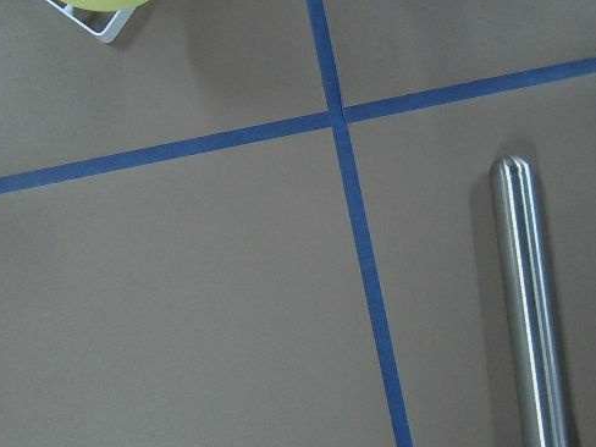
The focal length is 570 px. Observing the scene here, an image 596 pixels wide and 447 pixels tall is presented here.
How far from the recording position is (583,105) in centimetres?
34.9

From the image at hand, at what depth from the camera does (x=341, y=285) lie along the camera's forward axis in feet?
1.143

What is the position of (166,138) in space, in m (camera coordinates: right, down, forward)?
(-0.080, -0.052, 0.350)

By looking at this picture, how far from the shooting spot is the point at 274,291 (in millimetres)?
348

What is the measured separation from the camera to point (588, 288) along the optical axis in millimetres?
348

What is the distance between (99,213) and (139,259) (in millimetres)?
38

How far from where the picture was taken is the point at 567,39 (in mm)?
349

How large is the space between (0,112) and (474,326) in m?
0.319

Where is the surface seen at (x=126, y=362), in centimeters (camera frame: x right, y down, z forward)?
(-10.6, 8.5, 34.9)

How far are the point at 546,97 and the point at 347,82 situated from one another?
4.82 inches

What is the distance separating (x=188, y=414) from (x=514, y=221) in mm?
229

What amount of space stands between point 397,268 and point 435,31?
14.7 cm

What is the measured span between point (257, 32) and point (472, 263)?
193 mm

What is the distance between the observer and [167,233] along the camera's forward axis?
349 mm

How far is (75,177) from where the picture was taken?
35.0 centimetres

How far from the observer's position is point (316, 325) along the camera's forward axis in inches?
13.70

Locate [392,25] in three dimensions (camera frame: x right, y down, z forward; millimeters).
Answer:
(58, -121, 350)

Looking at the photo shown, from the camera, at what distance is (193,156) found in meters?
0.349
